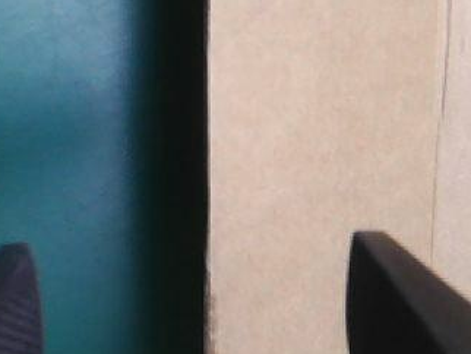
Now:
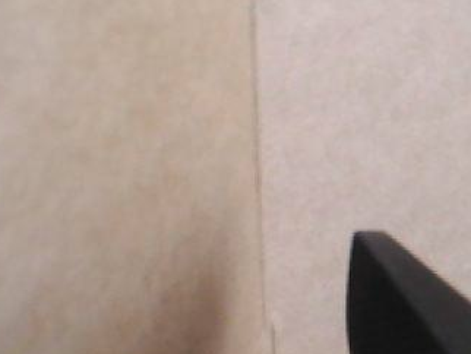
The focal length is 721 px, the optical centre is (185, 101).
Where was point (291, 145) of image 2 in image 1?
[454, 224]
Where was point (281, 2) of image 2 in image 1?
[455, 130]
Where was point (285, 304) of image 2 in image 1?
hidden
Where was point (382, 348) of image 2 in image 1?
on the gripper
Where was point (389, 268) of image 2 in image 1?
on the gripper
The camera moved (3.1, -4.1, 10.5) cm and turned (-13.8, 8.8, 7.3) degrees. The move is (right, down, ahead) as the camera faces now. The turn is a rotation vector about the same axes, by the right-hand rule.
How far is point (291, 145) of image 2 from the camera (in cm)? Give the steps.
Same point in image 1: (454, 224)
Lens distortion: small
Corrected for the turn = (454, 224) rotated by (13.8, -8.8, -7.3) degrees = (334, 21)
Parallax in y = 21 − 145 = -124 px
Pixels from centre = 21 − 101 = -80 px
Depth = (focal length × move down − pixels from centre × move ahead) / parallax = (721 × (-4.1) − (-80) × 10.5) / (-124) = (-2956.1 − (-840)) / (-124) = -2116.1 / (-124) = 17.1 cm
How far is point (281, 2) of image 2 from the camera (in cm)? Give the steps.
Same point in image 1: (455, 130)
Lens distortion: small
Corrected for the turn = (455, 130) rotated by (13.8, -8.8, -7.3) degrees = (330, -70)
Parallax in y = -70 − 2 = -72 px
Pixels from centre = -70 − 101 = -171 px
Depth = (focal length × move down − pixels from centre × move ahead) / parallax = (721 × (-4.1) − (-171) × 10.5) / (-72) = (-2956.1 − (-1795.5)) / (-72) = -1160.6 / (-72) = 16.1 cm
